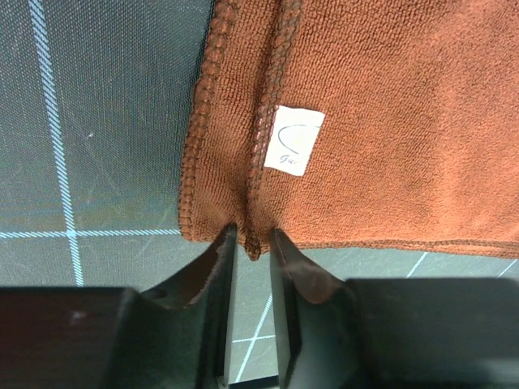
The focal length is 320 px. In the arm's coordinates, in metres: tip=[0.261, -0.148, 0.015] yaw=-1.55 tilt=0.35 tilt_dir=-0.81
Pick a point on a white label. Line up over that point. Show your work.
White label: pixel (296, 125)
Spot straight below the gripper: (252, 234)
Error right in the image ≈ 0.016 m
Error up in the image ≈ 0.055 m
Image right, in the arm's axes = (cos(yaw), sin(yaw)) = (cos(-1.55), sin(-1.55)) = (0.021, -1.000)
Image up, in the arm's axes = (-sin(yaw), cos(yaw)) = (1.000, 0.021)
Move = error right * image right + error up * image up = 0.016 * (0.021, -1.000) + 0.055 * (1.000, 0.021) = (0.055, -0.015) m
Goal = tip + move = (0.261, -0.148) + (0.055, -0.015) = (0.316, -0.163) m
Distance to move = sqrt(0.055^2 + (-0.015)^2) = 0.057 m
Lined up already (within 0.02 m)? 0.057 >= 0.02, so no
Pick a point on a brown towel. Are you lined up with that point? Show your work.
Brown towel: pixel (411, 80)
Spot straight below the gripper: (252, 234)
Error right in the image ≈ 0.059 m
Error up in the image ≈ 0.069 m
Image right, in the arm's axes = (cos(yaw), sin(yaw)) = (cos(-1.55), sin(-1.55)) = (0.021, -1.000)
Image up, in the arm's axes = (-sin(yaw), cos(yaw)) = (1.000, 0.021)
Move = error right * image right + error up * image up = 0.059 * (0.021, -1.000) + 0.069 * (1.000, 0.021) = (0.070, -0.058) m
Goal = tip + move = (0.261, -0.148) + (0.070, -0.058) = (0.331, -0.206) m
Distance to move = sqrt(0.070^2 + (-0.058)^2) = 0.091 m
Lined up (within 0.02 m)? 0.091 >= 0.02, so no
